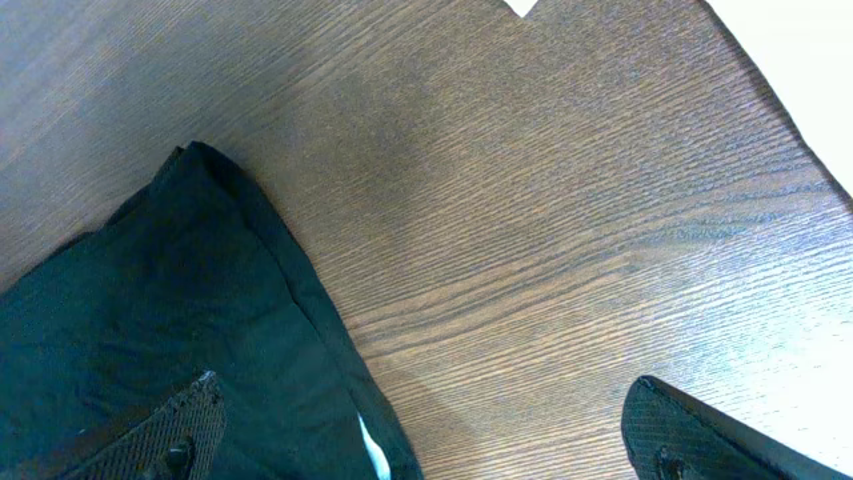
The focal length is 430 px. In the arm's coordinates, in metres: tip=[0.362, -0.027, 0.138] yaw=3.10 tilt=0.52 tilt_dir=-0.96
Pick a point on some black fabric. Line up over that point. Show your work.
Black fabric: pixel (181, 294)
Where the gripper would land: (514, 298)
Offset right in the image ≈ -0.238 m
Offset up in the image ≈ -0.011 m
Image right, in the arm's axes = (cos(yaw), sin(yaw)) = (cos(3.10), sin(3.10)) = (-0.999, 0.042)
Image up, in the arm's axes = (-sin(yaw), cos(yaw)) = (-0.042, -0.999)
Move = offset right * image right + offset up * image up = -0.238 * (-0.999, 0.042) + (-0.011) * (-0.042, -0.999) = (0.238, 0.001) m
Target = tip + move = (0.362, -0.027) + (0.238, 0.001) = (0.600, -0.026) m
Length of the move = sqrt(0.238^2 + 0.001^2) = 0.238 m
Lined up to begin with (within 0.02 m)? 0.238 >= 0.02, so no
